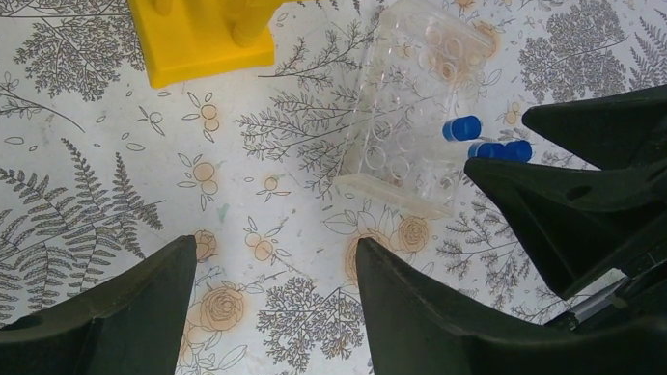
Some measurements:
Prompt: How far must I push the gripper forward so the fingertips line up with the floral table cover at (51, 166)? Give it in mm. No need to be exact. Reply in plain English.
Response: 70 millimetres or so.

Prompt: From the fingertips, how far forward (along the gripper axis) is the blue cap at (463, 127)? Give it in mm. No need to be exact. Reply in plain English.
Response: 80 millimetres from the fingertips.

Prompt: how far is the hand from the long yellow holed rack at (205, 0) at the finger tips
Give it in mm. No need to be exact. Reply in plain English.
Response: 164 millimetres, roughly.

Prompt: Estimate how far the blue cap at (463, 127) sits to the left or right of the gripper tips. Give it in mm. No need to be exact. Reply in plain English.
Response: Approximately 94 millimetres right.

Prompt: Figure out whether the floral table cover at (51, 166) lies left or right of the hand. Reply in plain English.
Response: For the floral table cover at (51, 166), it's left.

